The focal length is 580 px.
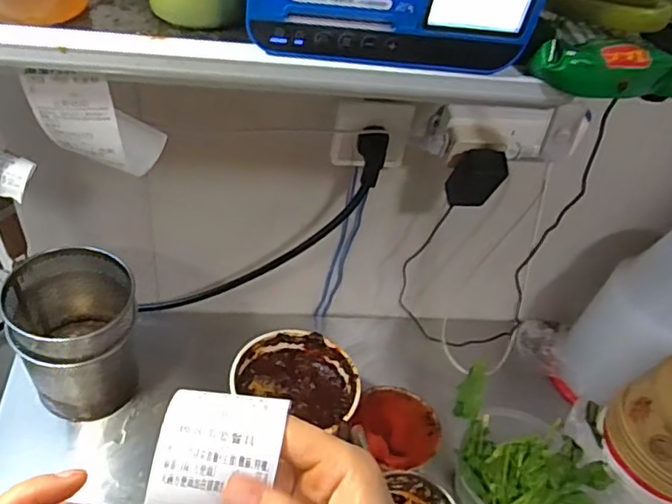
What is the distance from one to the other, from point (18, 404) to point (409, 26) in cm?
72.5

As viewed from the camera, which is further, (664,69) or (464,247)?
(464,247)

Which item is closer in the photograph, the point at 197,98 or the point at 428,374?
the point at 197,98

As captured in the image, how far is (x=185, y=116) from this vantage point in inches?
28.42

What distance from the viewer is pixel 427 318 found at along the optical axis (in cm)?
94.3

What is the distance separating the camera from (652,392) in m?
0.737

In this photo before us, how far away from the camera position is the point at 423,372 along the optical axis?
0.933m

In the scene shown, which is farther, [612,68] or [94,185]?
[94,185]

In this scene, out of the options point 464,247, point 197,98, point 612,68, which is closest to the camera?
point 612,68

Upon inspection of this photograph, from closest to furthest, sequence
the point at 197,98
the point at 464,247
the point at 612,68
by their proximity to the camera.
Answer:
1. the point at 612,68
2. the point at 197,98
3. the point at 464,247

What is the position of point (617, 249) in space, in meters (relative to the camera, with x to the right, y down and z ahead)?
(0.432, -0.001, 0.950)

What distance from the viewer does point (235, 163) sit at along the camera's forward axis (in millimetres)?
777

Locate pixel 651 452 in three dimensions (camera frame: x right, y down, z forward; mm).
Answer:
(373, 241, 720)

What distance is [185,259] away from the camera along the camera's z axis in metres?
0.830

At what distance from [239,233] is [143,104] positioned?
227 millimetres

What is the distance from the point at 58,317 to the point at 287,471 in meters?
0.621

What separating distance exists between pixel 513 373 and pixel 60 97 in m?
0.850

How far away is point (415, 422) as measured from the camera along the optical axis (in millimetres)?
797

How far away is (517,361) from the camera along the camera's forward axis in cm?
100.0

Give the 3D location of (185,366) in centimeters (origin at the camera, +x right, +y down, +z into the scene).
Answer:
(-25.5, 19.5, 95.0)

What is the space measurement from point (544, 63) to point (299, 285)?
0.588m

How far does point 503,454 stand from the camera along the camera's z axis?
0.777 m

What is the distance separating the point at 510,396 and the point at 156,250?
638 millimetres
